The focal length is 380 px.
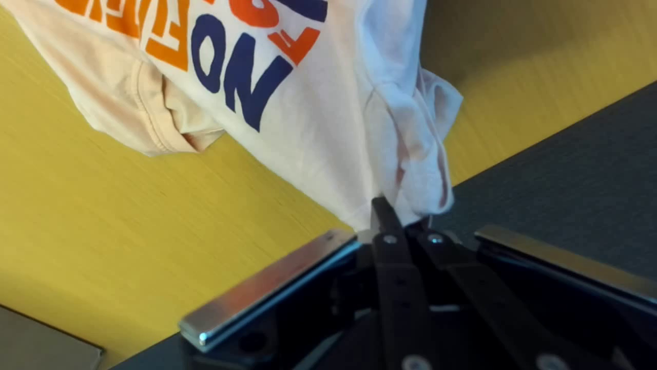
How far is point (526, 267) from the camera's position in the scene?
4.40 inches

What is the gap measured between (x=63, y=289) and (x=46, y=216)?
0.362ft

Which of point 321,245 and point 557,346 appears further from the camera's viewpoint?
point 321,245

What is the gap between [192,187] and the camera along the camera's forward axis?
33.7 centimetres

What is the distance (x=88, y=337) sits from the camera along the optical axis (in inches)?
19.03

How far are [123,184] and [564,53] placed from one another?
1.197ft

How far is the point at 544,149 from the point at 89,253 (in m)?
0.443

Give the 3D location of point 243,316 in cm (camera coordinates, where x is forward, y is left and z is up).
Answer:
(9.0, 2.0, -3.1)

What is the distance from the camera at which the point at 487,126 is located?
276mm

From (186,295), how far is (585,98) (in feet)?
1.343

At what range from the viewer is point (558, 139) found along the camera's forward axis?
274mm

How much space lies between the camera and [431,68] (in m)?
0.258

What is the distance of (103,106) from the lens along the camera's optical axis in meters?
0.254

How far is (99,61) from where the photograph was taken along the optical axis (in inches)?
9.72

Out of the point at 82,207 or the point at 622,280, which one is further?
the point at 82,207

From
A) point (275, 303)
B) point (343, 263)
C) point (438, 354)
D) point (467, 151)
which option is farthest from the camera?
point (467, 151)

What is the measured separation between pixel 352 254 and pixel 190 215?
26.9 centimetres

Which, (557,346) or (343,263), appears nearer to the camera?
(557,346)

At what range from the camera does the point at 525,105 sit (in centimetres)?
26.4

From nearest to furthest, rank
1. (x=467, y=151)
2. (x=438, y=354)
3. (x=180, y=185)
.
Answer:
(x=438, y=354) → (x=467, y=151) → (x=180, y=185)

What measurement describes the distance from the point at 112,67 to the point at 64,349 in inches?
15.97

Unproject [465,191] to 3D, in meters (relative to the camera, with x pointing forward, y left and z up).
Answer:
(0.306, -0.111, -0.005)

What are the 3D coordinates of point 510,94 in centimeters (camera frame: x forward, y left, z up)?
(26.2, -12.6, 6.3)
